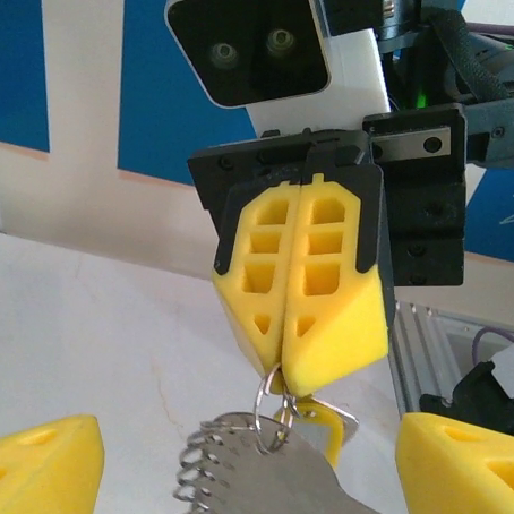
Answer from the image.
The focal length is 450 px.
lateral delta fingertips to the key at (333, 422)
Approximately 0.025 meters right.

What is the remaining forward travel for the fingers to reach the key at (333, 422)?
About 0.031 meters.

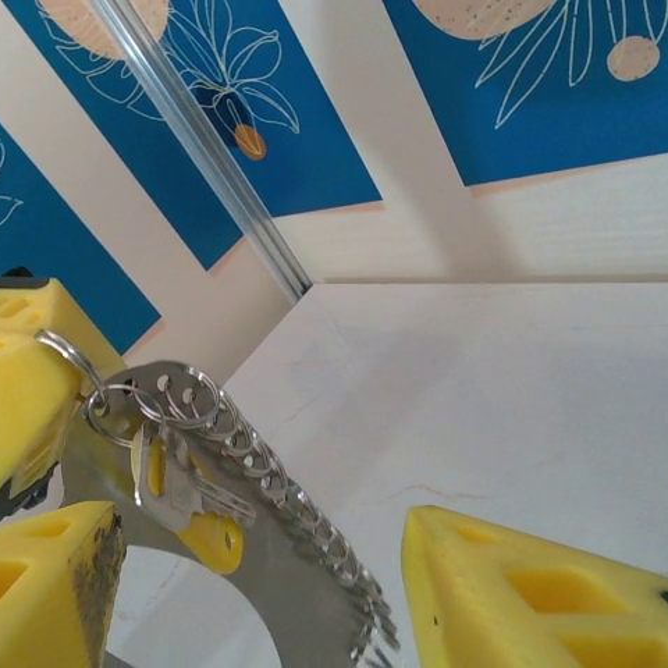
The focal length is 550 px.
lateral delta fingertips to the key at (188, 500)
Approximately 0.018 meters left.

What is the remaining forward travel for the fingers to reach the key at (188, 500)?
About 0.031 meters.

